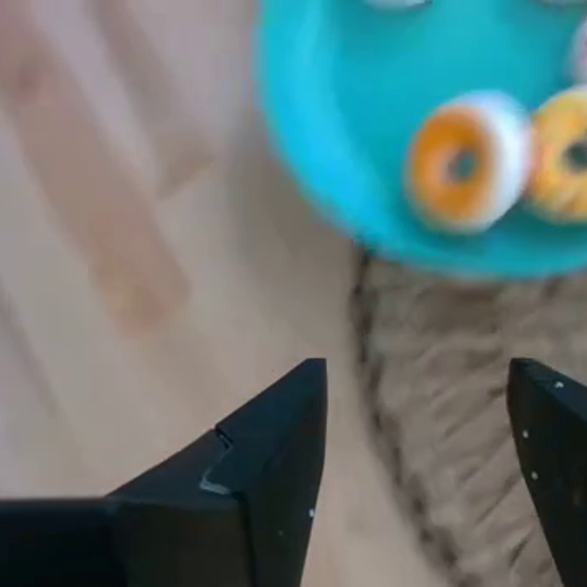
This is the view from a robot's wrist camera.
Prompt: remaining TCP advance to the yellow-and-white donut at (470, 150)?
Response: roughly 0.108 m

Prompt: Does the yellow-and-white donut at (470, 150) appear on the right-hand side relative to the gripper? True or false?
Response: true

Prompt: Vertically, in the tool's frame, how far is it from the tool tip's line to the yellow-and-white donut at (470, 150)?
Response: 0.036 m up

